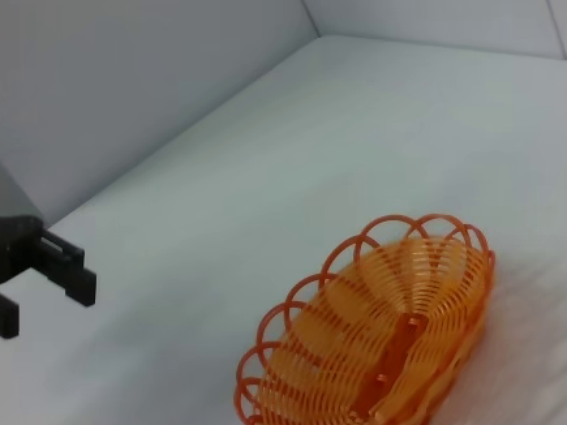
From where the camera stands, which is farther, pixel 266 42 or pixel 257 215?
pixel 266 42

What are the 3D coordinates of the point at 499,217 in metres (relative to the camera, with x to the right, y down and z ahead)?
(0.142, 0.003, 0.522)

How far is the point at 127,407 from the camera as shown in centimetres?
54.9

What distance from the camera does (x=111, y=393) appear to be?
57.1cm

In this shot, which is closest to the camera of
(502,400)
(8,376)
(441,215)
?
(502,400)

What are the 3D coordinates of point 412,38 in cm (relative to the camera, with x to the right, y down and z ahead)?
(13.3, -17.9, 82.1)

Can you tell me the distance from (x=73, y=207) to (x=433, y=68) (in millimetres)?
437

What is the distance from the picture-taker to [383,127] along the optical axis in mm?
704

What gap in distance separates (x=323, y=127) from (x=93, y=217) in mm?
280

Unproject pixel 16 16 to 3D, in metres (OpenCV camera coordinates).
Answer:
(-0.278, -0.204, 0.828)

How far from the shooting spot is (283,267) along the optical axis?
597mm

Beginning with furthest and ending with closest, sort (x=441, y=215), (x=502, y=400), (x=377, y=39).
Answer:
(x=377, y=39) > (x=441, y=215) > (x=502, y=400)

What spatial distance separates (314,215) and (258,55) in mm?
391

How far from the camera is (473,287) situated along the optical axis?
0.427 meters

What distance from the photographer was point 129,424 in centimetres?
53.1

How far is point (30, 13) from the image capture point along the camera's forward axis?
32.84 inches

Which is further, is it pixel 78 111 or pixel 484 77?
pixel 78 111

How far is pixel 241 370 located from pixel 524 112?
0.296 meters

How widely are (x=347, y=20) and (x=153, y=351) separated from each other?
1.598 feet

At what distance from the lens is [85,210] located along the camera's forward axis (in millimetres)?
894

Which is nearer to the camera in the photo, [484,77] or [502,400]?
[502,400]

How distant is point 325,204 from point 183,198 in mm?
197

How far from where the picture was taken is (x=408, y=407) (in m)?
0.382
